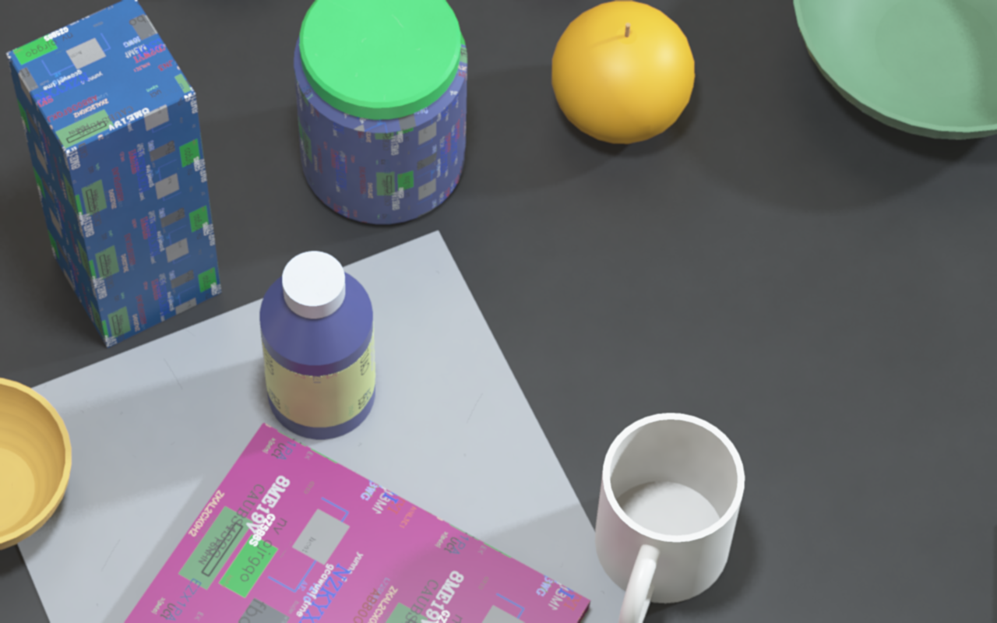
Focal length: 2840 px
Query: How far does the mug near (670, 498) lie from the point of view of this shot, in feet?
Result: 4.8 feet
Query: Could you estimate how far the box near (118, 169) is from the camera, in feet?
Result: 4.4 feet
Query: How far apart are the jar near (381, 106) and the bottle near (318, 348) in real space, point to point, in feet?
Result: 0.4 feet
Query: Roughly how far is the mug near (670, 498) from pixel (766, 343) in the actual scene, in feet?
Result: 0.4 feet
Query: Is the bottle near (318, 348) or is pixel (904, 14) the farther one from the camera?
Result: Pixel (904, 14)
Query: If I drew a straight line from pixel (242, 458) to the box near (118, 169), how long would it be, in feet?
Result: 0.6 feet
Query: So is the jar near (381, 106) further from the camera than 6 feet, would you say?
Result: No
